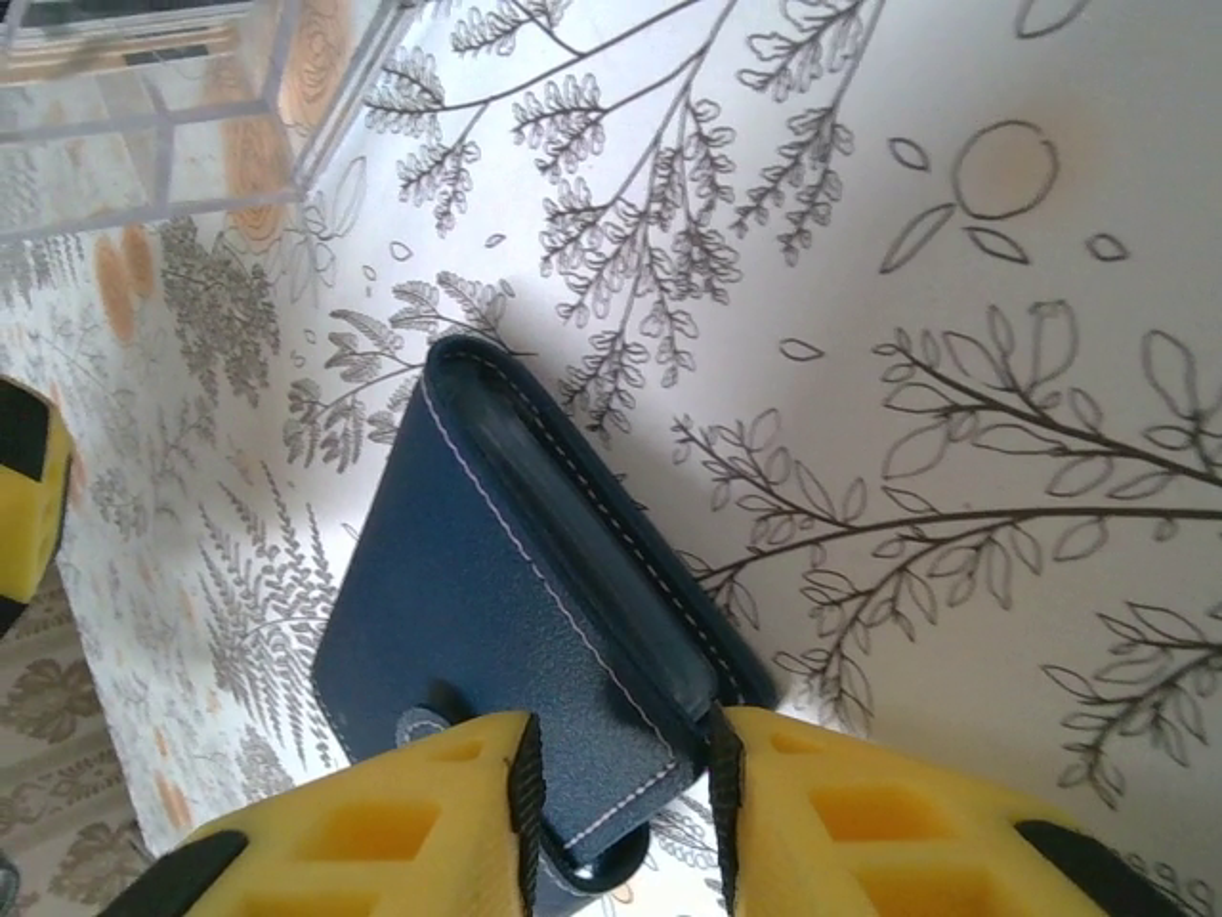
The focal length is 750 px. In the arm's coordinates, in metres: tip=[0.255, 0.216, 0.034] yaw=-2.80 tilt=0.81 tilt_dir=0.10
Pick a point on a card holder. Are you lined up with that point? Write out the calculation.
Card holder: pixel (510, 583)
Where the gripper would land if lowered vertically: (650, 726)
Error right in the picture ≈ -0.026 m
Error up in the picture ≈ 0.013 m
Picture right, in the arm's axes = (cos(yaw), sin(yaw)) = (cos(-2.80), sin(-2.80)) = (-0.942, -0.335)
Picture up, in the arm's axes = (-sin(yaw), cos(yaw)) = (0.335, -0.942)
Move = error right · picture right + error up · picture up = -0.026 · (-0.942, -0.335) + 0.013 · (0.335, -0.942) = (0.029, -0.004) m
Goal = tip + move = (0.255, 0.216) + (0.029, -0.004) = (0.284, 0.212) m
Length of the move = √(0.029² + (-0.004)²) = 0.029 m
Lined up (within 0.02 m)? 0.029 ≥ 0.02, so no
